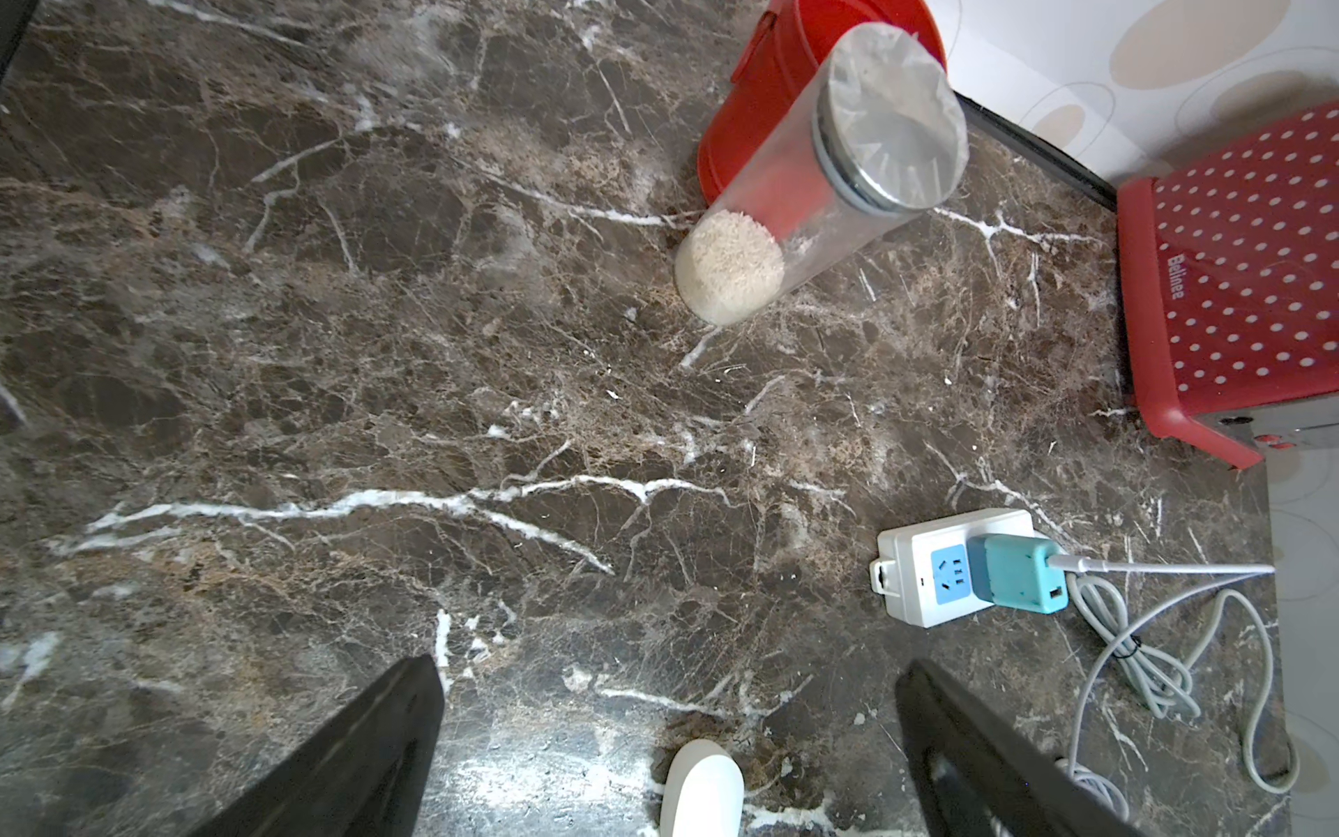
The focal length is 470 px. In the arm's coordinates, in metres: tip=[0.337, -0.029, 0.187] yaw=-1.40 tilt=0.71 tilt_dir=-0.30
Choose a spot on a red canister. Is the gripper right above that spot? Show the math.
Red canister: at (797, 33)
Where the gripper would land: (546, 565)
Offset right in the picture: about 0.089 m
Offset up in the picture: about 0.233 m
Picture right, in the arm's axes = (cos(yaw), sin(yaw)) = (cos(-1.40), sin(-1.40)) = (0.170, -0.985)
Picture up, in the arm's axes = (-sin(yaw), cos(yaw)) = (0.985, 0.170)
Move = offset right * picture right + offset up * picture up = 0.089 * (0.170, -0.985) + 0.233 * (0.985, 0.170) = (0.245, -0.048) m
Goal = tip + move = (0.337, -0.029) + (0.245, -0.048) = (0.582, -0.077) m
Distance to move = sqrt(0.245^2 + (-0.048)^2) = 0.250 m
Lined up (within 0.02 m)? 0.250 >= 0.02, so no
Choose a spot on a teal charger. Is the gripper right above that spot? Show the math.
Teal charger: at (1015, 579)
Where the gripper would land: (546, 565)
Offset right in the picture: about 0.290 m
Offset up in the picture: about -0.015 m
Picture right, in the arm's axes = (cos(yaw), sin(yaw)) = (cos(-1.40), sin(-1.40)) = (0.170, -0.985)
Picture up, in the arm's axes = (-sin(yaw), cos(yaw)) = (0.985, 0.170)
Move = offset right * picture right + offset up * picture up = 0.290 * (0.170, -0.985) + (-0.015) * (0.985, 0.170) = (0.035, -0.288) m
Goal = tip + move = (0.337, -0.029) + (0.035, -0.288) = (0.372, -0.317) m
Distance to move = sqrt(0.035^2 + (-0.288)^2) = 0.290 m
Lined up (within 0.02 m)? 0.290 >= 0.02, so no
